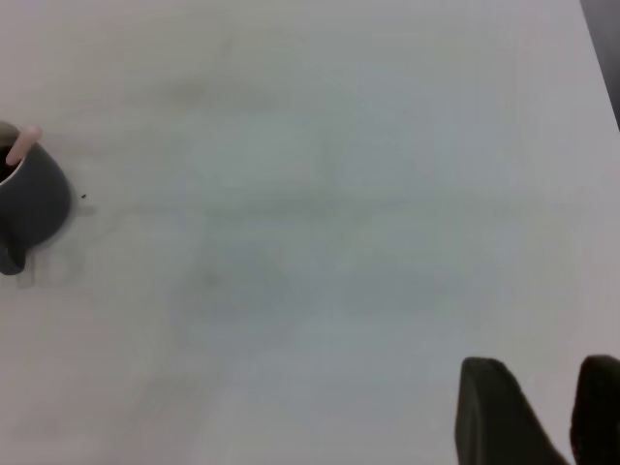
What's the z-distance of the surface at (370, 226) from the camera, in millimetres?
541mm
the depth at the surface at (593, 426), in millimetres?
122mm
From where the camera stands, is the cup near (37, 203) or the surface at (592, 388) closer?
the surface at (592, 388)
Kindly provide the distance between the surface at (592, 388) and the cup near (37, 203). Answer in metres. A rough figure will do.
0.48m
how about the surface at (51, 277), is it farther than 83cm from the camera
no
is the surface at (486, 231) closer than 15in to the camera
no
